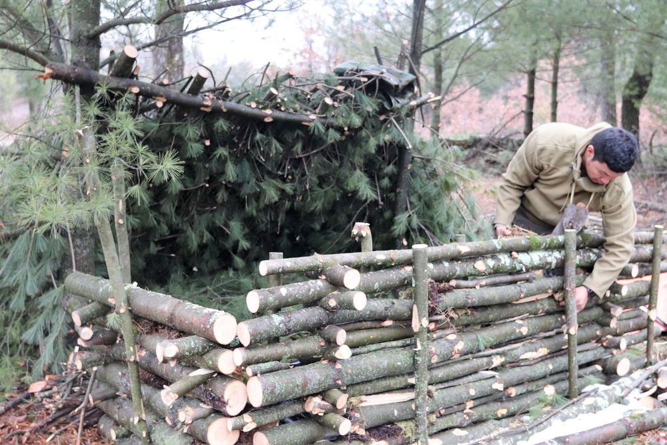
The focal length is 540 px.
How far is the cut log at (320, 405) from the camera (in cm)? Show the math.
Edge pixels: (303, 408), (336, 408)
Physical size ≈ 17.3 cm
Size in pixels = 336 - 303 = 33 px
Distance = focal length · physical size / size in pixels = 540 · 17.3 / 33 = 283.1 cm
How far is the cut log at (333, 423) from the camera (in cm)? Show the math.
Edge pixels: (313, 415), (347, 433)
Physical size ≈ 20.0 cm
Size in pixels = √((347 - 313)² + (433 - 415)²) = 38 px
Distance = focal length · physical size / size in pixels = 540 · 20.0 / 38 = 284.2 cm
